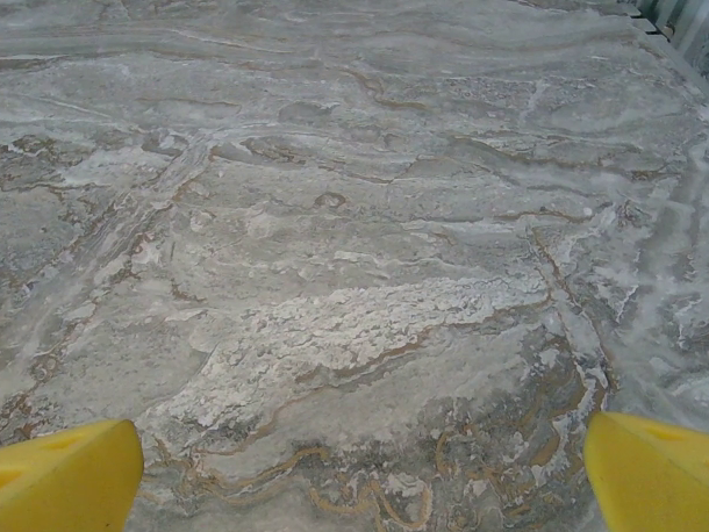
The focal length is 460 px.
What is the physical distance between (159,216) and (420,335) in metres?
0.14

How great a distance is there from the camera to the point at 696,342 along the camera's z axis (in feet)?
0.56

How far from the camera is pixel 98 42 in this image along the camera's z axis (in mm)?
329

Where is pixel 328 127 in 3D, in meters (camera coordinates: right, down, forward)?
(-0.015, -0.080, 0.261)

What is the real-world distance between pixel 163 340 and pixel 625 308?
185 mm

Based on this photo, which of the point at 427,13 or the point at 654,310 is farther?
the point at 427,13

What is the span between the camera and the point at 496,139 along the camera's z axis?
9.91 inches

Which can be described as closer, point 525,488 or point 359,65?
point 525,488

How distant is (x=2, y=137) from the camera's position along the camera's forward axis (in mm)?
259

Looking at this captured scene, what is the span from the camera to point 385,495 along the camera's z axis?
0.14m

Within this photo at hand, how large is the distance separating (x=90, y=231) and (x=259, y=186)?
0.268ft

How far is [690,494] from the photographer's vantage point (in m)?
0.07

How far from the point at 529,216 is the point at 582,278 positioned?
39 mm

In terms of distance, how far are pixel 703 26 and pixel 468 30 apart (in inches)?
8.25

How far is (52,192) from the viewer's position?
0.23 m

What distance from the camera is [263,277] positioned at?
195 mm

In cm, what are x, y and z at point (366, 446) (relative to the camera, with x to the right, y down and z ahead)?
(0.4, 6.0, 15.0)

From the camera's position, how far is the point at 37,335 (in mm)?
178

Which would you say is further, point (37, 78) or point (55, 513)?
point (37, 78)

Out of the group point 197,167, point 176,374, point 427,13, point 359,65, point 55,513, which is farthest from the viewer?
point 427,13

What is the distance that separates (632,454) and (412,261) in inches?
5.01

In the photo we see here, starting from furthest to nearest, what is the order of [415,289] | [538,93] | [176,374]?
[538,93] → [415,289] → [176,374]

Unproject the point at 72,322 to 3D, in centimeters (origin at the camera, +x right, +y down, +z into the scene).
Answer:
(-11.3, 2.3, 18.2)
